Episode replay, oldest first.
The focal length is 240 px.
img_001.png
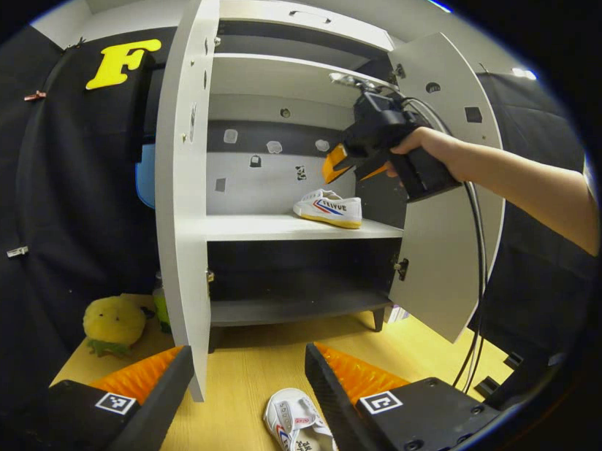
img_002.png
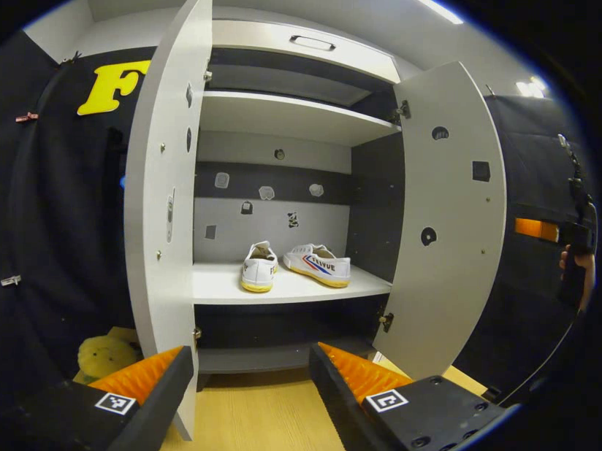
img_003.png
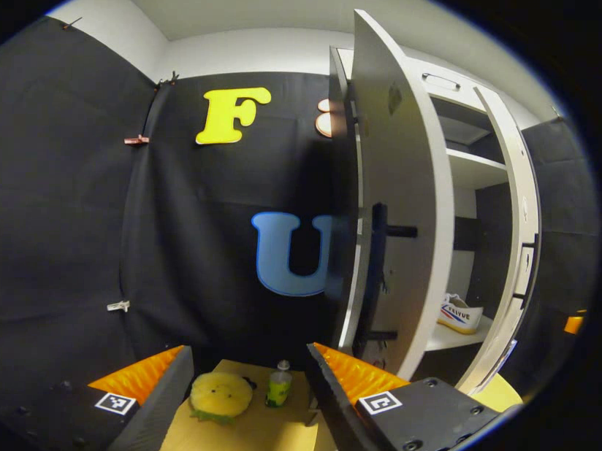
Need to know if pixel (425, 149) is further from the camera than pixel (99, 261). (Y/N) N
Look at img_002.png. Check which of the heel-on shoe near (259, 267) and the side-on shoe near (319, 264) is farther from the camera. Farther: the side-on shoe
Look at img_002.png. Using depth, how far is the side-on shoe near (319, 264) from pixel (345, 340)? I'd say 9.8 inches.
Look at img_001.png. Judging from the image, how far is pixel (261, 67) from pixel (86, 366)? I get 35.6 inches.
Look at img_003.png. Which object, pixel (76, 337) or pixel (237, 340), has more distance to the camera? Farther: pixel (237, 340)
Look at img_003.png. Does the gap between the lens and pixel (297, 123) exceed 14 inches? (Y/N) Y
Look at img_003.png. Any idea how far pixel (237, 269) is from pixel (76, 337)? Just about 24.4 inches.
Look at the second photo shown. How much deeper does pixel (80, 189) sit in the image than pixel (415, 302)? 2.8 inches farther.
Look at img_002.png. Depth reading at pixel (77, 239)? It's about 20.5 inches away.
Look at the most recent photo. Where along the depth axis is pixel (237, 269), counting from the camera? It's roughly 29.7 inches from the lens.
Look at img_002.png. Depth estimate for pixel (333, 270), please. It's roughly 20.1 inches from the lens.
